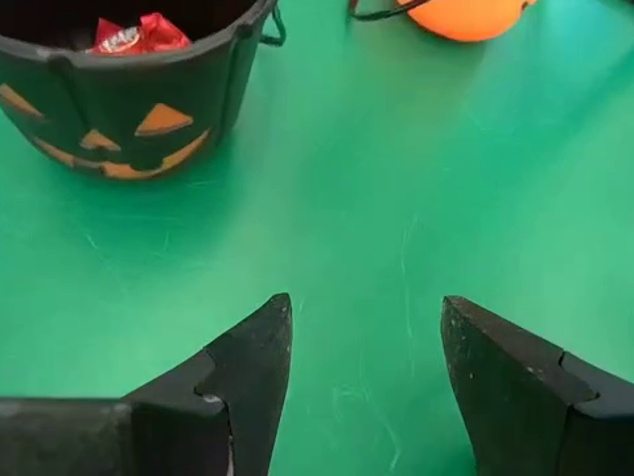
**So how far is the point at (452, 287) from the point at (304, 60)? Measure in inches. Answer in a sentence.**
The segment joining the point at (452, 287) and the point at (304, 60) has a length of 9.4 in.

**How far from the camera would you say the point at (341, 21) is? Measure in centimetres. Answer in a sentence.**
The depth of the point at (341, 21) is 42.0 cm.

